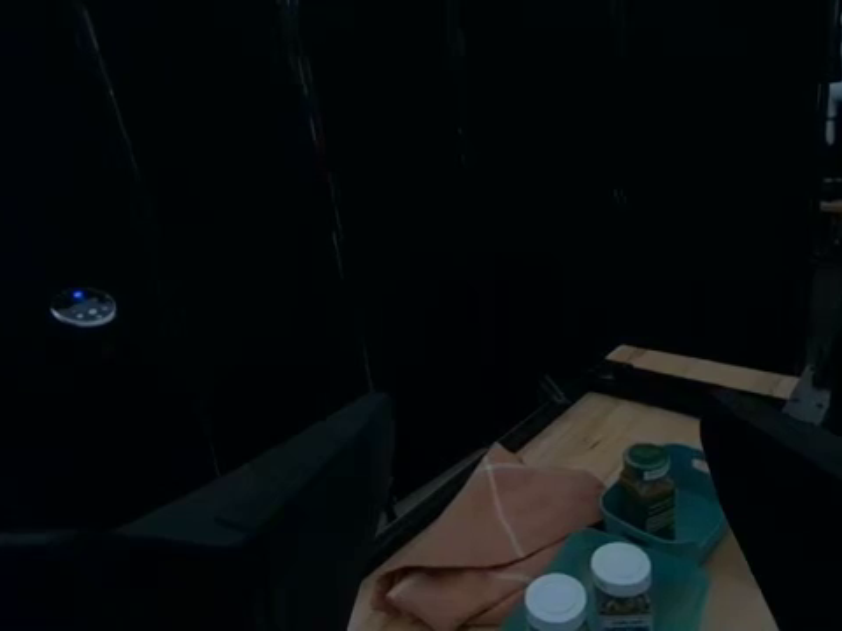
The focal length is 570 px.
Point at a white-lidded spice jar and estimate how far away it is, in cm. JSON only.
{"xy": [621, 561], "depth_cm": 43.7}
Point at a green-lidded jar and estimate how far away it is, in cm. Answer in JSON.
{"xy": [644, 479], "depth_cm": 55.1}
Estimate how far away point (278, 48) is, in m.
1.371
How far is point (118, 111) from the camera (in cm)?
118.8
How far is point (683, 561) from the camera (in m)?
0.497
